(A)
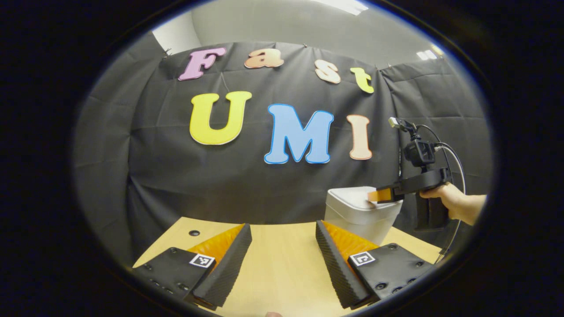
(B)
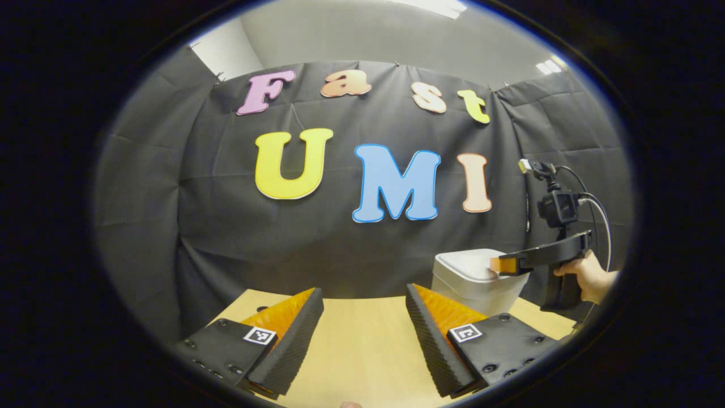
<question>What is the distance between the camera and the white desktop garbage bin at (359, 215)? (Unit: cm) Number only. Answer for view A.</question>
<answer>30.7</answer>
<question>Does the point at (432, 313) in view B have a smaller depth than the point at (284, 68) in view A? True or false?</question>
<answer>True.</answer>
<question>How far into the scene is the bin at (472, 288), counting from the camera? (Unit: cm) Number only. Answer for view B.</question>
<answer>28.3</answer>
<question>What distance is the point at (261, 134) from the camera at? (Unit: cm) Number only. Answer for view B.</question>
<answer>65.5</answer>
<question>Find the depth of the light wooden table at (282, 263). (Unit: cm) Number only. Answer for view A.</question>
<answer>39.9</answer>
